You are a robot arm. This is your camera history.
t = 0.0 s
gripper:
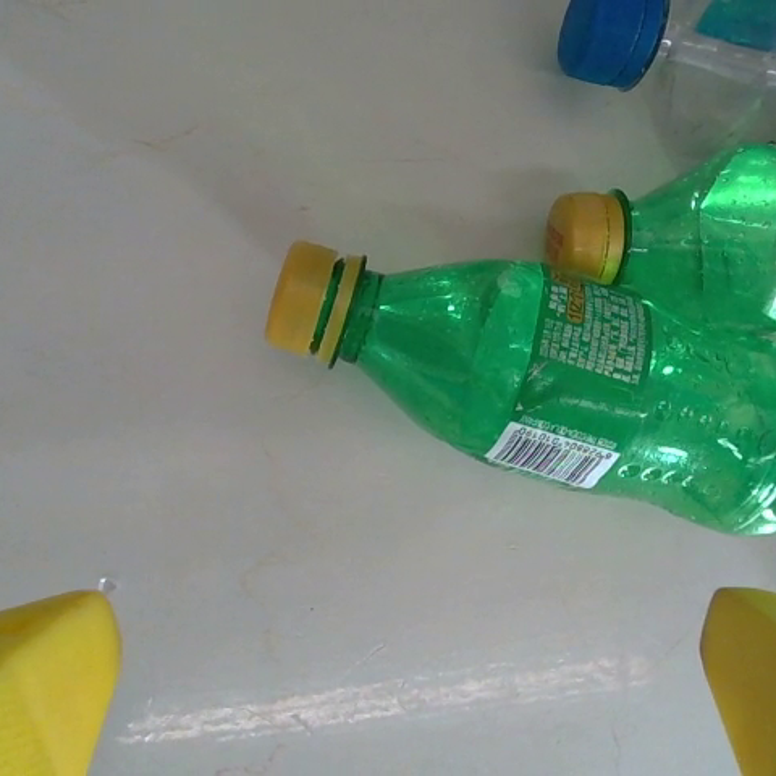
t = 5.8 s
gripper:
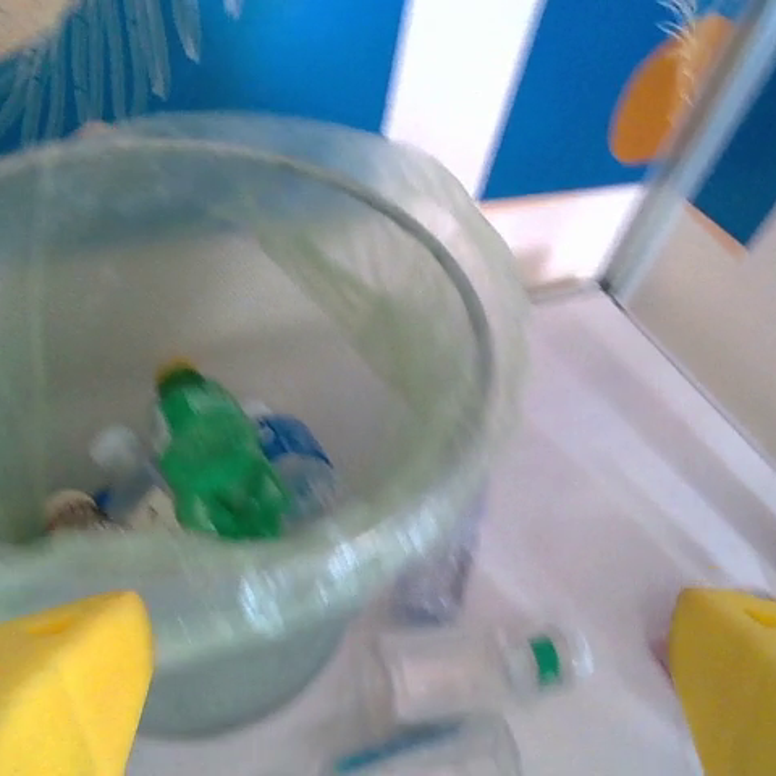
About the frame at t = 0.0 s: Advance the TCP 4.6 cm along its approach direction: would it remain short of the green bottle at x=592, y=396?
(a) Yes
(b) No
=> a
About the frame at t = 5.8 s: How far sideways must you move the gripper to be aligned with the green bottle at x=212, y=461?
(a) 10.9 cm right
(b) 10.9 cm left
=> b
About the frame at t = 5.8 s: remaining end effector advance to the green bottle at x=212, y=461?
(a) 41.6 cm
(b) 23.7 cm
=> b
